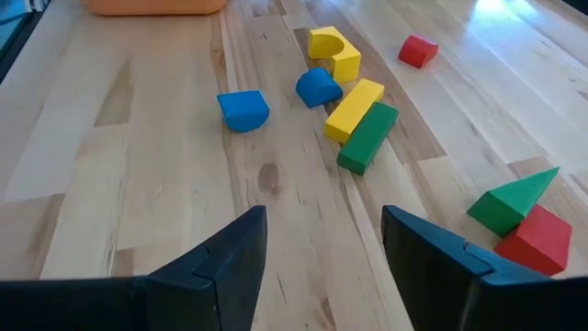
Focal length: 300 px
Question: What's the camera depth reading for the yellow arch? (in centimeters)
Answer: 32.2 cm

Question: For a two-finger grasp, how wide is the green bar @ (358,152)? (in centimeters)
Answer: 2.4 cm

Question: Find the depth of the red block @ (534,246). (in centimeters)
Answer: 17.9 cm

